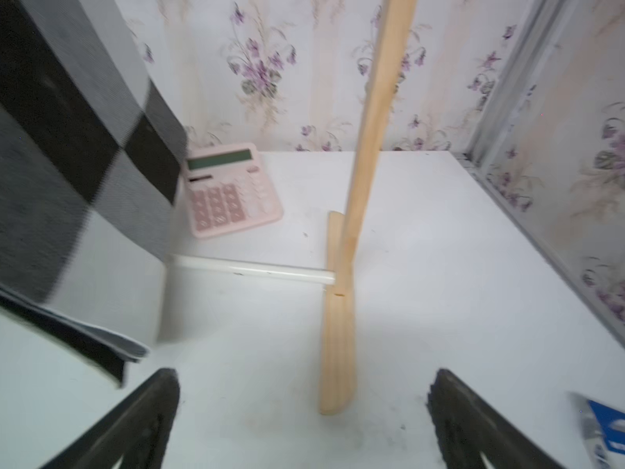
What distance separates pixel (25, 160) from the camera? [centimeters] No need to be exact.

13 cm or so.

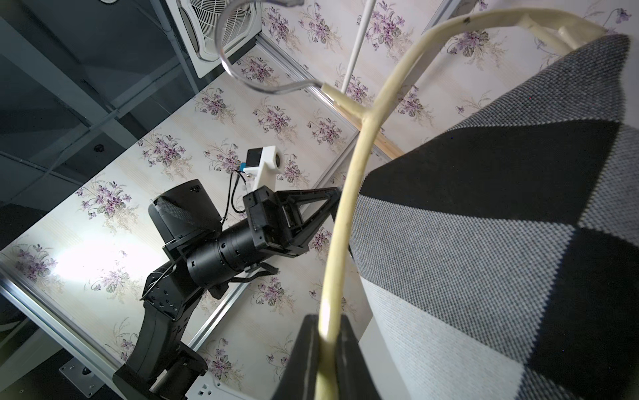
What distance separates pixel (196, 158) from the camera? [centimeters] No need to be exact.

77 cm or so.

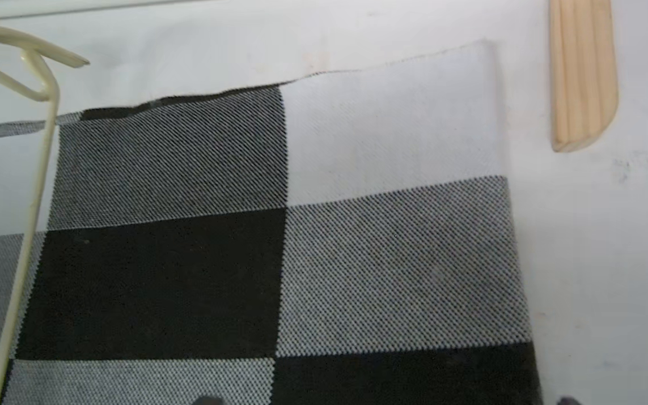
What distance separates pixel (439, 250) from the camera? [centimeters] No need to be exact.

18 cm or so.

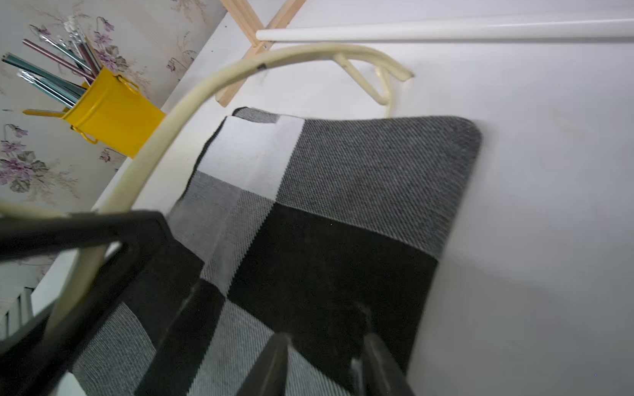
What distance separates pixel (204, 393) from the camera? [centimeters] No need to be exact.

17 cm or so.

